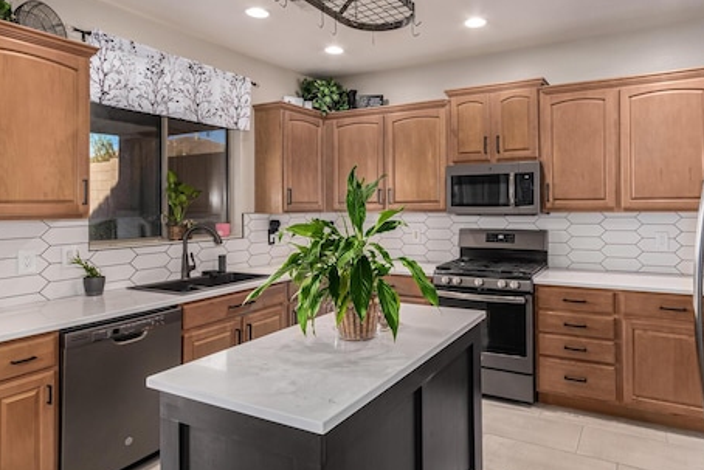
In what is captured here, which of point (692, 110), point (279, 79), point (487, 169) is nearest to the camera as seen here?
point (692, 110)

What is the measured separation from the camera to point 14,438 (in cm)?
236

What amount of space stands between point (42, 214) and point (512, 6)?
303 cm

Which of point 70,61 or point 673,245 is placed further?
point 673,245

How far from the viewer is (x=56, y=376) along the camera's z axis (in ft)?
8.12

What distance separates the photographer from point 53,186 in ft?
8.73

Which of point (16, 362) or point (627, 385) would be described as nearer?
point (16, 362)

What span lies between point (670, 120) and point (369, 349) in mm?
2765

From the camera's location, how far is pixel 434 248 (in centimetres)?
442

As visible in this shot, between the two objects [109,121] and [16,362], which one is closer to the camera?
[16,362]

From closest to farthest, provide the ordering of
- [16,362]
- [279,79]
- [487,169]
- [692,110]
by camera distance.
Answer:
[16,362], [692,110], [487,169], [279,79]

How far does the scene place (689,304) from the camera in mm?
2804

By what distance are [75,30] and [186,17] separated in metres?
0.69

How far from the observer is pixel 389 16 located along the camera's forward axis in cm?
240

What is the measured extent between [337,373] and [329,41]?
302 cm

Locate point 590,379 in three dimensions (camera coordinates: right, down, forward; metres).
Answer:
(1.64, 0.98, 3.19)

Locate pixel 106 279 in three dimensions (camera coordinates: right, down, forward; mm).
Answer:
(-1523, 270, 3223)

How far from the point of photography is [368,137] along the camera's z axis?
4383 mm

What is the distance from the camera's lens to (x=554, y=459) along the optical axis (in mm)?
2705

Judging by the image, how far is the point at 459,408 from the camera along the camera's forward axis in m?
2.06

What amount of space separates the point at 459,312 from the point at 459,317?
94mm

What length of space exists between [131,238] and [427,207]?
2279 mm

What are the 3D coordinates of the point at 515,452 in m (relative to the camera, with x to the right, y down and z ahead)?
(0.97, 1.27, 2.80)
